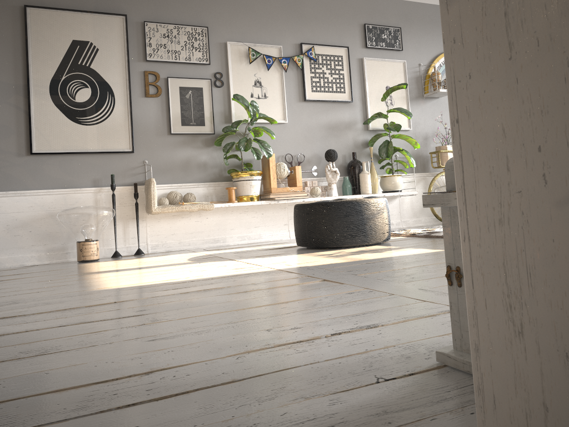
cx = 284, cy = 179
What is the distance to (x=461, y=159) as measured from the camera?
57 centimetres

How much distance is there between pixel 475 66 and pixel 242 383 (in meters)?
0.68

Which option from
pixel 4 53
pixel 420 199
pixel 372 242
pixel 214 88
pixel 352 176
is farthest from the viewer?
pixel 420 199

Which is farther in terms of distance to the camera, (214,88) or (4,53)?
(214,88)

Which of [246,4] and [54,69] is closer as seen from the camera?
[54,69]

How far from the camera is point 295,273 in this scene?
2.33 metres

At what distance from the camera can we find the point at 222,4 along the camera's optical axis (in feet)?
15.7

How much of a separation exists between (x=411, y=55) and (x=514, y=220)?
5554 millimetres

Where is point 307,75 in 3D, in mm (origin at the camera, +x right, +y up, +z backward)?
(239, 1082, -5092)

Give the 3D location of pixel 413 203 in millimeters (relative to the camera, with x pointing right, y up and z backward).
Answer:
(1458, -263, -5548)

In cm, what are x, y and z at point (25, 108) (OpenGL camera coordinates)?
(-211, 58, -400)

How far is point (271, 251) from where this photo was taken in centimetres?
361

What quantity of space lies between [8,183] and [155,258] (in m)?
1.37

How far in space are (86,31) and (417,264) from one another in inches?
135

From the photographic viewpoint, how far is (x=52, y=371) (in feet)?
3.47

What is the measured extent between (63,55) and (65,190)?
1136 millimetres

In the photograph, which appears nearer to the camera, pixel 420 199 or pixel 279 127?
pixel 279 127

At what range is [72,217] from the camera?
12.1 ft

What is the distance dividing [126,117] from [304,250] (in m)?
2.01

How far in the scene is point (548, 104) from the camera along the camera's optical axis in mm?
462

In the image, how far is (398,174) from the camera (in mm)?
5133

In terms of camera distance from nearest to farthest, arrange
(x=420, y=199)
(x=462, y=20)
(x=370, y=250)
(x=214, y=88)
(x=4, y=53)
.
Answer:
(x=462, y=20), (x=370, y=250), (x=4, y=53), (x=214, y=88), (x=420, y=199)

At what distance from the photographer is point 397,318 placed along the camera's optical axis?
4.28 feet
